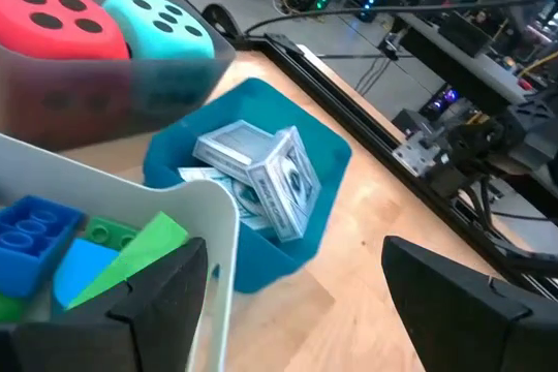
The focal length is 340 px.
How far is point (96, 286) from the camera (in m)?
0.135
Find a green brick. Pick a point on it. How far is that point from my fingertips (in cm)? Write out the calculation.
Where the fingertips would meet: pixel (292, 247), depth ≈ 11.0 cm
Green brick: pixel (109, 233), depth ≈ 18.7 cm
Forward = object depth − fingertip depth = 18.7 − 11.0 = 7.7 cm
Right of the fingertips ≈ -9.6 cm
Down from the fingertips ≈ 0.5 cm
Total distance = √(forward² + right² + down²) = √(7.7² + (-9.6)² + 0.5²) = 12.3 cm
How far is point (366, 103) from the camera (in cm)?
66.0
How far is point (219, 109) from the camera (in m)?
0.295
